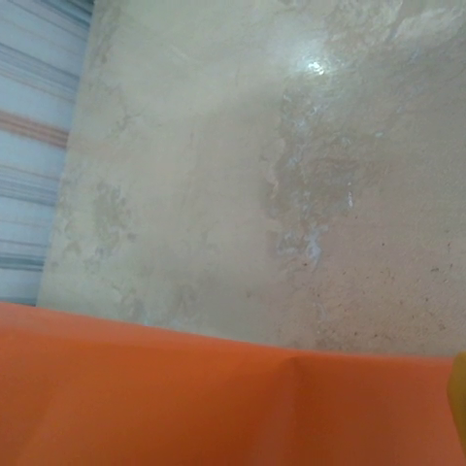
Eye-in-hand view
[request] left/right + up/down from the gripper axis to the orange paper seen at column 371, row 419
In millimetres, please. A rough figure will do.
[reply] 46 millimetres right; 104 millimetres down.
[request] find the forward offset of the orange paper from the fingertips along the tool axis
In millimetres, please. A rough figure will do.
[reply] 64 millimetres.
